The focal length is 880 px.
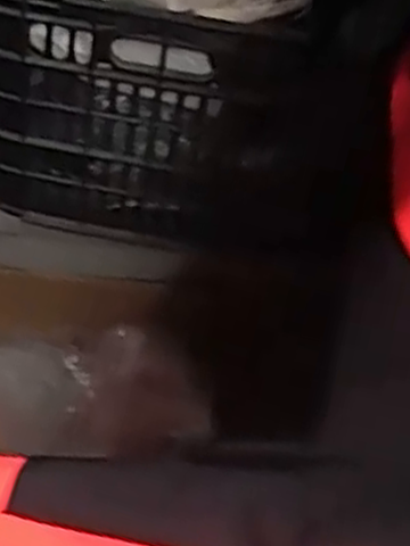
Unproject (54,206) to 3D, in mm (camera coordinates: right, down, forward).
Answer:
(-153, -67, 878)

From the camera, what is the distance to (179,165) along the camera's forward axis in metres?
0.818

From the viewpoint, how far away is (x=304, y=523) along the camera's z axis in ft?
1.176

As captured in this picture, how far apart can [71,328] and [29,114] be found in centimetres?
31.3

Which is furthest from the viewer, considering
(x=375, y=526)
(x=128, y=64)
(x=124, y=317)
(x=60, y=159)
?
(x=124, y=317)

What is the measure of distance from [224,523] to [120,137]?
0.502m

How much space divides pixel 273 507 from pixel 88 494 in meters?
0.075

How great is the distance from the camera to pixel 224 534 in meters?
0.360

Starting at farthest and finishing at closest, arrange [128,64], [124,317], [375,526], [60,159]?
1. [124,317]
2. [60,159]
3. [128,64]
4. [375,526]

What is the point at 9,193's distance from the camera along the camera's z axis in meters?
0.878

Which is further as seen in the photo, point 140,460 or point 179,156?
point 179,156

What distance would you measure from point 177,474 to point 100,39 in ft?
1.475

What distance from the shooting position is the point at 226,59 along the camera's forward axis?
721 mm

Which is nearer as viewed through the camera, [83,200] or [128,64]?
[128,64]

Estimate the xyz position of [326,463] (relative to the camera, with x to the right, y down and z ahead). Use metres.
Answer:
(0.049, 0.078, 0.376)

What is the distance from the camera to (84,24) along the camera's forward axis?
71.0 centimetres

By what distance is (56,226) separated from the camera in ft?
2.930

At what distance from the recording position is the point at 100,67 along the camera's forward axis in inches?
29.34

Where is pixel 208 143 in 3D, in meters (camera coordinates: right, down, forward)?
(0.004, -0.117, 0.795)

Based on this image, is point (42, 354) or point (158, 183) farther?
point (42, 354)

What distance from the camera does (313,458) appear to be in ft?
1.242

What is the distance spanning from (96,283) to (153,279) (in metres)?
0.072

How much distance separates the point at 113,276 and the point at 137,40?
331 millimetres
